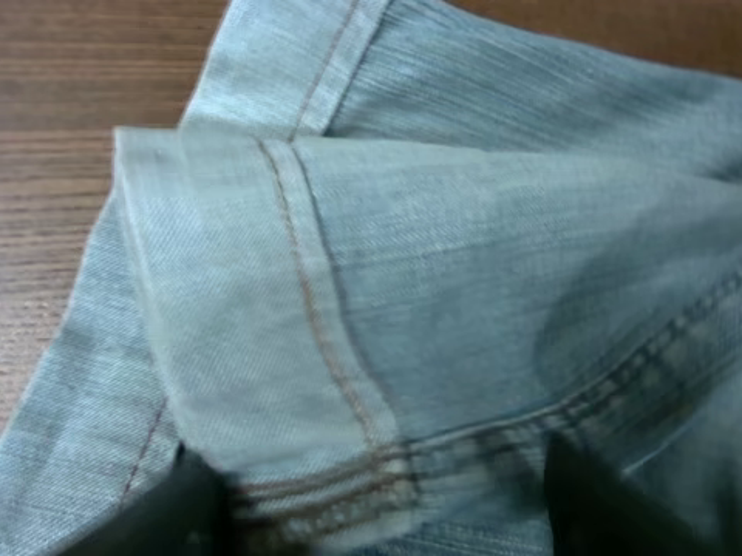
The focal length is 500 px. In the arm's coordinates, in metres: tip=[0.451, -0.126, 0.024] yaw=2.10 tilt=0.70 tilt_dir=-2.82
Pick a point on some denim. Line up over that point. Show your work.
Denim: pixel (476, 238)
Spot straight below the gripper: (374, 443)
Offset right in the picture ≈ 0.020 m
Offset up in the picture ≈ 0.046 m
Picture right, in the arm's axes = (cos(yaw), sin(yaw)) = (cos(2.10), sin(2.10)) = (-0.505, 0.863)
Picture up, in the arm's axes = (-sin(yaw), cos(yaw)) = (-0.863, -0.505)
Move = offset right * picture right + offset up * picture up = 0.020 * (-0.505, 0.863) + 0.046 * (-0.863, -0.505) = (-0.050, -0.006) m
Goal = tip + move = (0.451, -0.126) + (-0.050, -0.006) = (0.401, -0.132) m
Length of the move = sqrt((-0.050)^2 + (-0.006)^2) = 0.050 m
Lined up before moving (within 0.02 m)? 0.050 >= 0.02, so no
